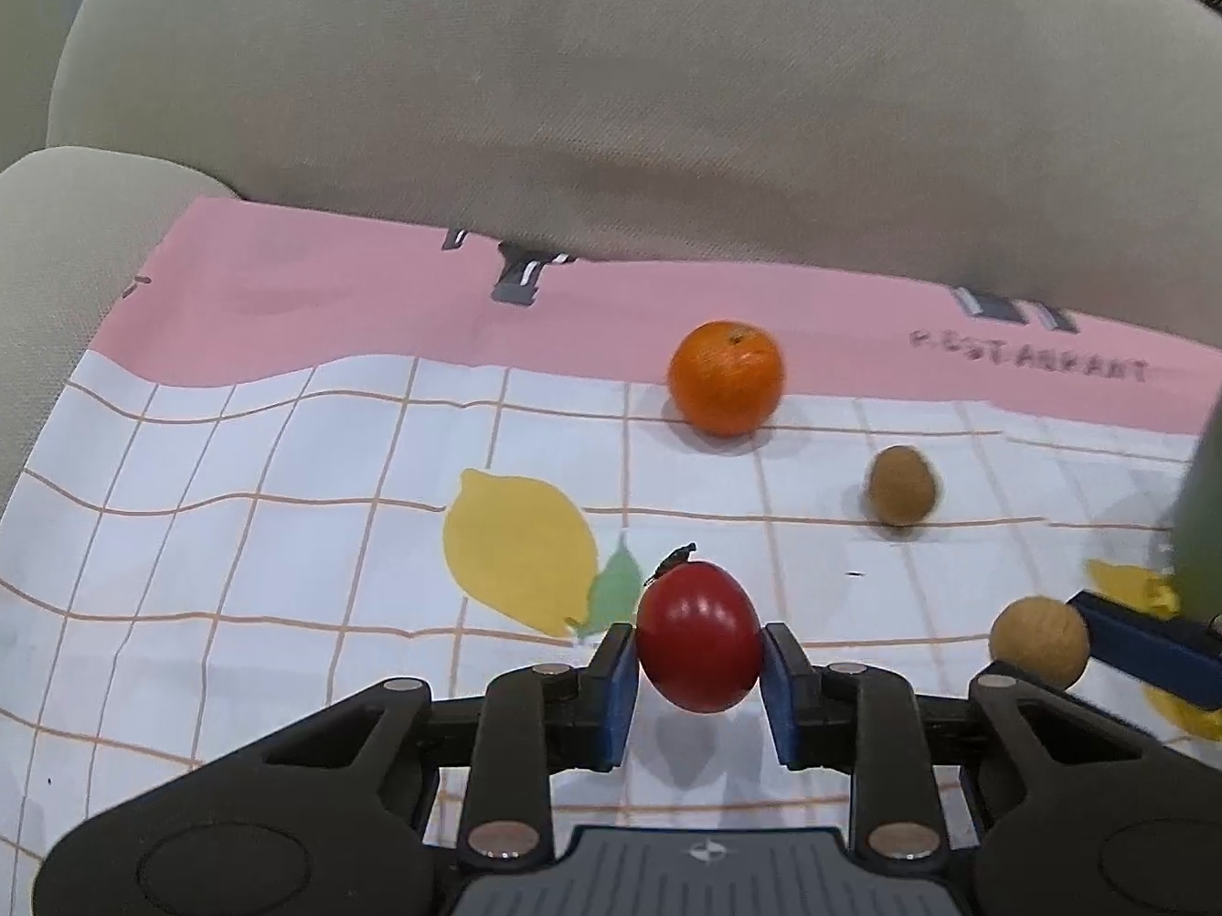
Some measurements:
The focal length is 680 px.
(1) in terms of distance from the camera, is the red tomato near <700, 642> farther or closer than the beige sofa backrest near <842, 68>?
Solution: Closer
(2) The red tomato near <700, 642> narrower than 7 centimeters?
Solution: Yes
